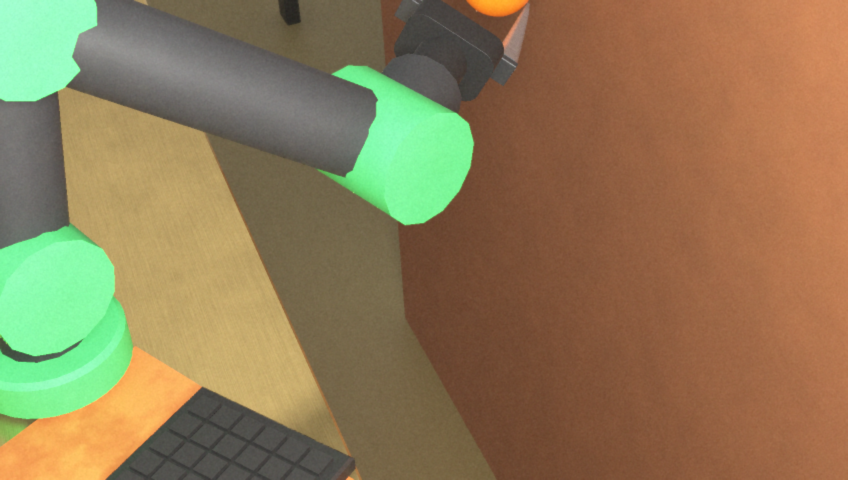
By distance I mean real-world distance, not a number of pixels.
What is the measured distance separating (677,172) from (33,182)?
51.1 cm

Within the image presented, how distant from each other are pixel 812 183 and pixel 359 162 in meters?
0.308

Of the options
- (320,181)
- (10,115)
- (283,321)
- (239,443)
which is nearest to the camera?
(10,115)

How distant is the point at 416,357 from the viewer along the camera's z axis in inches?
78.39

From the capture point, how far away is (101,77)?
0.736 meters

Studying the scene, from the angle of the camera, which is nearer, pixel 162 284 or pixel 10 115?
pixel 10 115

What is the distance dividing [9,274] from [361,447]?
3.727 ft

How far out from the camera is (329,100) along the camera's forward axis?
2.653ft

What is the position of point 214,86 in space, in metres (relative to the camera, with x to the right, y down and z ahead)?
(-0.133, -0.098, 0.765)

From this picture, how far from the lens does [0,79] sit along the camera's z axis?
69.4 centimetres

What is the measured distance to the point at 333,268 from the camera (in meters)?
2.179

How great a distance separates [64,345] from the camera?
0.816 metres

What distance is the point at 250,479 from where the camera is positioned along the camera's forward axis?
770mm

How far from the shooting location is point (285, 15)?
9.427 feet

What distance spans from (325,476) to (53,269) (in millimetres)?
222

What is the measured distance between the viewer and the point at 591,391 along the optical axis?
1.313 meters

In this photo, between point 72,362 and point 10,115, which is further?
point 72,362

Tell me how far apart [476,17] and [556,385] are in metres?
0.437

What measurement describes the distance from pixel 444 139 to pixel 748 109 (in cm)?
22.1

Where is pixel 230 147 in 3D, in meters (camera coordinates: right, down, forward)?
(-0.402, -0.192, 2.498)

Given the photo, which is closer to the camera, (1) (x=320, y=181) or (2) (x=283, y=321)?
(2) (x=283, y=321)

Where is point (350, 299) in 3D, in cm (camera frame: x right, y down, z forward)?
(-12.9, 10.4, 211.1)

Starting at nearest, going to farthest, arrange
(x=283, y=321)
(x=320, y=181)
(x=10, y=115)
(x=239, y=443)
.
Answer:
(x=10, y=115), (x=239, y=443), (x=283, y=321), (x=320, y=181)
